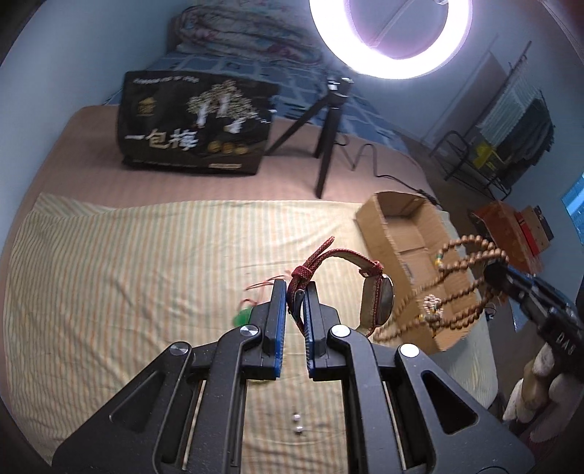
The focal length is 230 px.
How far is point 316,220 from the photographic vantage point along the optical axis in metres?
0.346

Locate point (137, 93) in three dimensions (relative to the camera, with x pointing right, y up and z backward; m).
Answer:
(-0.216, 0.191, -0.214)

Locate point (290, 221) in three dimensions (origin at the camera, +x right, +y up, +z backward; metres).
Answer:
(-0.003, 0.013, -0.328)

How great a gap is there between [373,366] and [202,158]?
12.96 inches

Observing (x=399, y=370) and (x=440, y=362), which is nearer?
(x=399, y=370)

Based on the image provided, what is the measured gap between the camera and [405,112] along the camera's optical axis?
1625mm

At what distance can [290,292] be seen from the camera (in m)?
0.113

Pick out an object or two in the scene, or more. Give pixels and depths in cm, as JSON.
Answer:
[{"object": "striped cloth", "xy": [128, 274], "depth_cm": 20.6}, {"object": "watch", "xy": [378, 303], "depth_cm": 11.7}]

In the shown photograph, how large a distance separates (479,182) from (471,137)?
0.797 meters

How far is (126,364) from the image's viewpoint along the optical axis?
154 millimetres

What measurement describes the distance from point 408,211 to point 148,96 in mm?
503

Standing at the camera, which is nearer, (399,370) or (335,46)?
(399,370)

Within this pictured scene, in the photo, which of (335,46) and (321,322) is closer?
(321,322)

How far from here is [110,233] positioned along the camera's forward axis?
8.64 inches

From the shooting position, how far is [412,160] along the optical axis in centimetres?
65.0

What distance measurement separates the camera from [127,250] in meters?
0.219

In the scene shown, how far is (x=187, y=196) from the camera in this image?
0.970ft

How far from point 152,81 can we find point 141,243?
0.222 m
